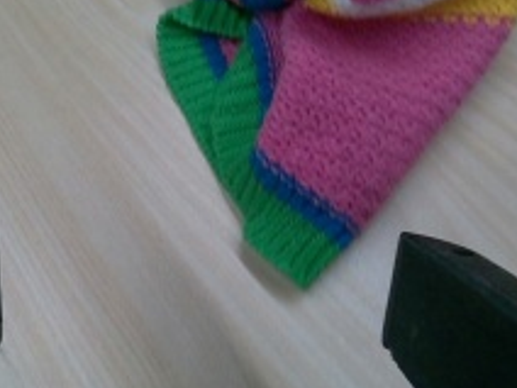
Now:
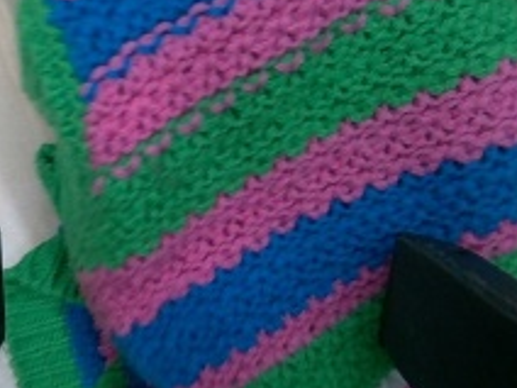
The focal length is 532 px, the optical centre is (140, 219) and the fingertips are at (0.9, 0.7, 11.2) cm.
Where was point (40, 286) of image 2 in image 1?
[185, 21]
